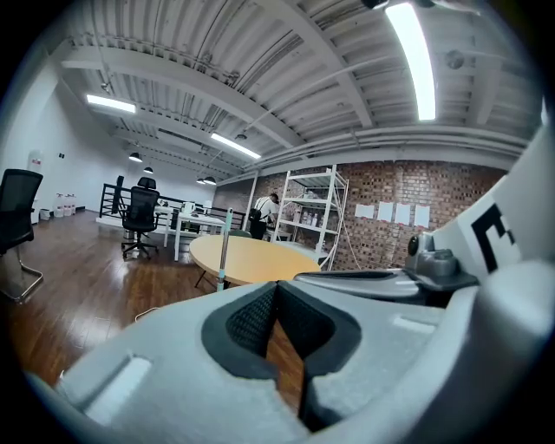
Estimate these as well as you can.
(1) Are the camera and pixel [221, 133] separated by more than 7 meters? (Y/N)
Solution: N.
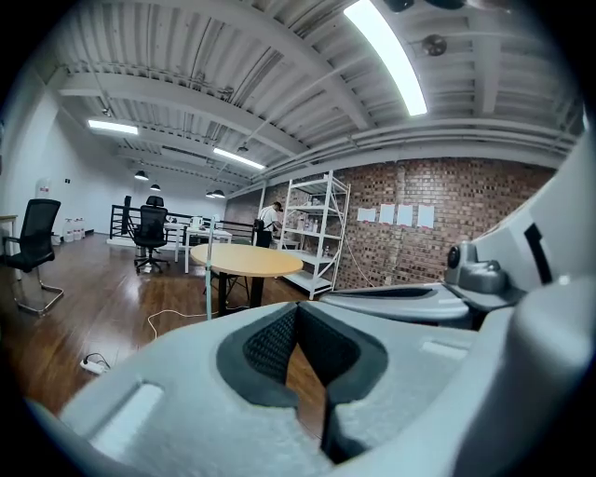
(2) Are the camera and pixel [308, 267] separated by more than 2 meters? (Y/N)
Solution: Y.
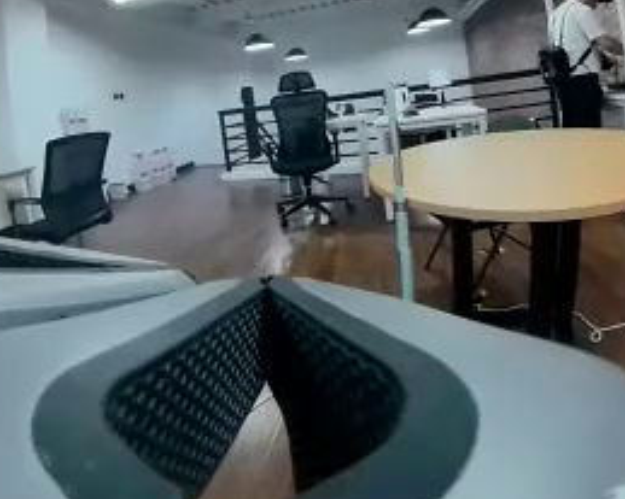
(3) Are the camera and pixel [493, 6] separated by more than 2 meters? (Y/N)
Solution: Y.
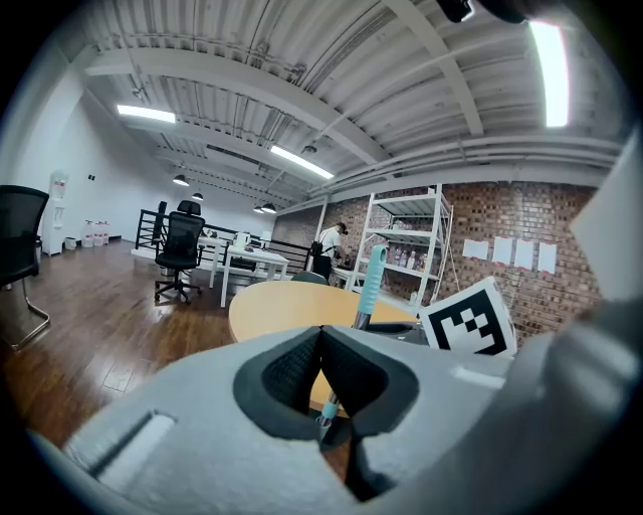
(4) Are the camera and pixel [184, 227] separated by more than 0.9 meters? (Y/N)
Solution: Y.
